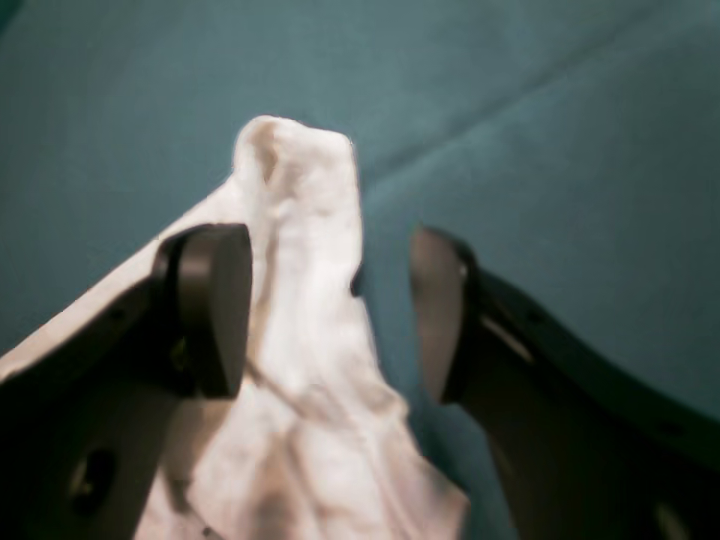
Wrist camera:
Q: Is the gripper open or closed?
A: Open
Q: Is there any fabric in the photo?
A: Yes, there is.
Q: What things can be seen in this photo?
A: A crumpled pale cloth, two dark gripper fingers and a dark teal surface
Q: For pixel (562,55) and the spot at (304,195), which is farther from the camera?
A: the spot at (304,195)
